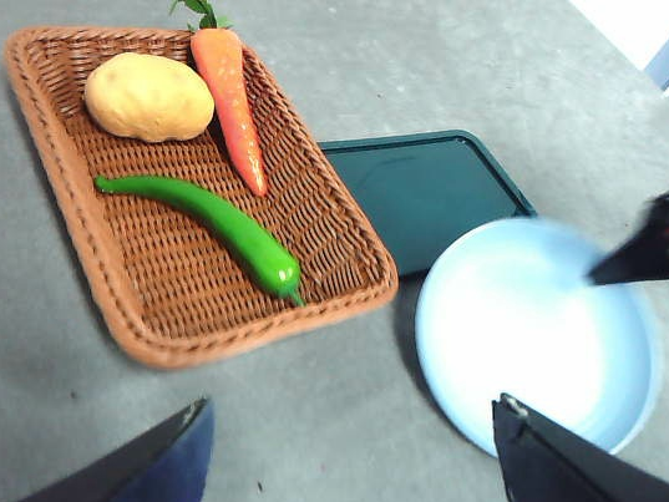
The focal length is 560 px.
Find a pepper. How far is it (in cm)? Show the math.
Pixel: (211, 223)
Endpoints: (130, 175), (301, 278)
Apparent span = sqrt((301 - 130)^2 + (278 - 175)^2) = 200 px
Real span: about 14.6 cm
Distance = focal length * real span / apparent span = 560 * 14.6 / 200 = 40.9 cm
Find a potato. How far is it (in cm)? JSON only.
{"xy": [148, 99], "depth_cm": 41.5}
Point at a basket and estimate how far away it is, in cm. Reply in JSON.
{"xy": [86, 267], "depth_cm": 31.9}
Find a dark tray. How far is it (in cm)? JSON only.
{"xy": [424, 192], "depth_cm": 56.4}
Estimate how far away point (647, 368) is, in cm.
46.5
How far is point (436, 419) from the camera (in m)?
0.419
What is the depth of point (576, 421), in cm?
46.1
